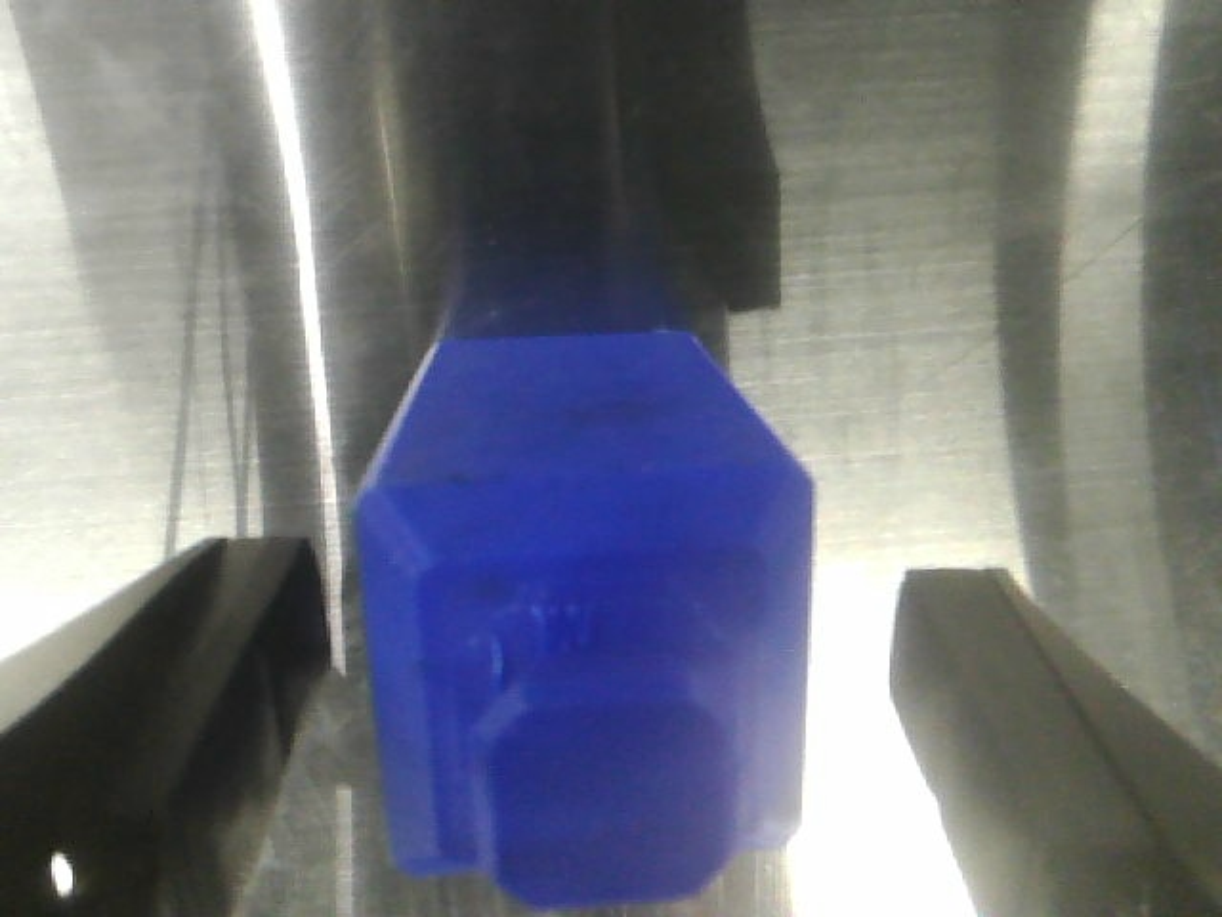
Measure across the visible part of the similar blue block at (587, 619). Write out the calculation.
Physical span: about 4.3 cm
Opposite edges: (367, 627), (806, 612)
Apparent span = sqrt((806 - 367)^2 + (627 - 612)^2) = 439 px
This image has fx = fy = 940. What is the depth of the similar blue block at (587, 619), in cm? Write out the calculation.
Depth = focal length * physical span / apparent span = 940 * 4.3 / 439 = 9.2 cm
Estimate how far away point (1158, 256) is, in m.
0.153
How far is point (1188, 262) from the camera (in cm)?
15.4
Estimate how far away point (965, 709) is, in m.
0.087
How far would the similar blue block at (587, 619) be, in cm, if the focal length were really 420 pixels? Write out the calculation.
Depth = focal length * physical span / apparent span = 420 * 4.3 / 439 = 4.1 cm
